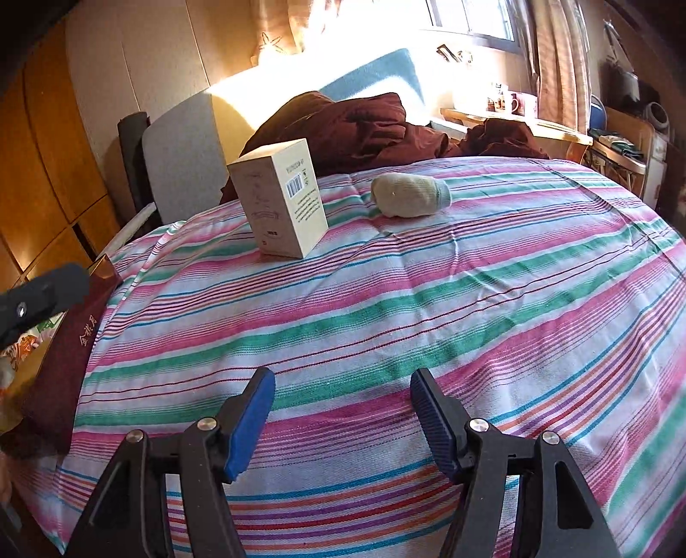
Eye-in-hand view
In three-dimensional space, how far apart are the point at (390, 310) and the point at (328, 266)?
71 mm
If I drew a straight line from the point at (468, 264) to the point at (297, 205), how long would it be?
141 mm
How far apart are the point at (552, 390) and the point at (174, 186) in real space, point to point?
1150 mm
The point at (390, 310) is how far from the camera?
161 mm
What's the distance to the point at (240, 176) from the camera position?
183 mm
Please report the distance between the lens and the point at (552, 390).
97 mm
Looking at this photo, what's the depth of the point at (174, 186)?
805 mm
